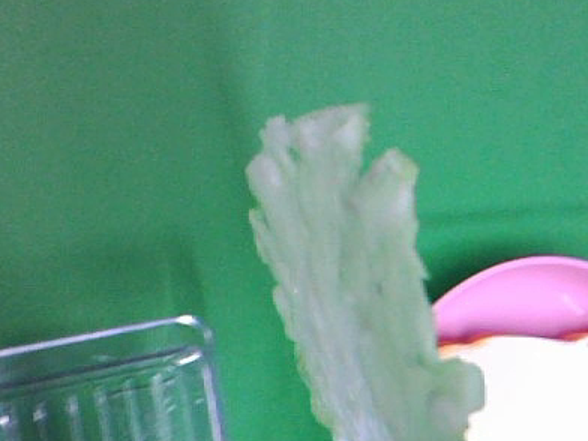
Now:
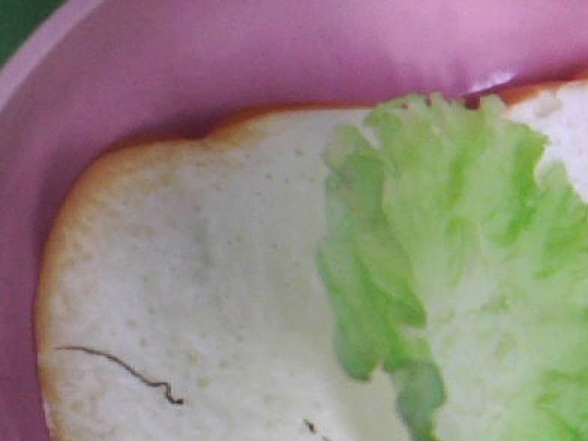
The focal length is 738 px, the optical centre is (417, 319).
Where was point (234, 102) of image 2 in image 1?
[472, 332]
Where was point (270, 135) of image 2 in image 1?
[491, 346]
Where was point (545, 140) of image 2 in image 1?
out of view
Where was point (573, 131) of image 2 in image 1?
out of view
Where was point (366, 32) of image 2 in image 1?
[518, 308]
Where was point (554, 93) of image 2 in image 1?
out of view
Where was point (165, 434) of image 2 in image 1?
out of view
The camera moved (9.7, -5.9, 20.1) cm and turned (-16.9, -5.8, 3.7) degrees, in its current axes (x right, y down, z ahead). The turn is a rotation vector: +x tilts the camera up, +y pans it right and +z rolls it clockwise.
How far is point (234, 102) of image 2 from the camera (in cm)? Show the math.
Match in image 1: (472, 332)
Lens distortion: small
Without the rotation = (472, 332) rotated by (16.9, 5.8, -3.7) degrees = (546, 101)
Shift in x = 546 - 234 = 312 px
Pixels from centre = 546 - 417 = 129 px
Depth = (focal length · move right - pixels from centre · move ahead) / shift = (738 · 9.7 - 129 · 20.1) / 312 = (7158.6 - 2592.9) / 312 = 4565.7 / 312 = 14.6 cm
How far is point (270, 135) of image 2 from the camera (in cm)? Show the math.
Match in image 1: (491, 346)
Lens distortion: small
Without the rotation = (491, 346) rotated by (16.9, 5.8, -3.7) degrees = (566, 115)
Shift in x = 566 - 270 = 296 px
Pixels from centre = 566 - 417 = 149 px
Depth = (focal length · move right - pixels from centre · move ahead) / shift = (738 · 9.7 - 149 · 20.1) / 296 = (7158.6 - 2994.9) / 296 = 4163.7 / 296 = 14.1 cm
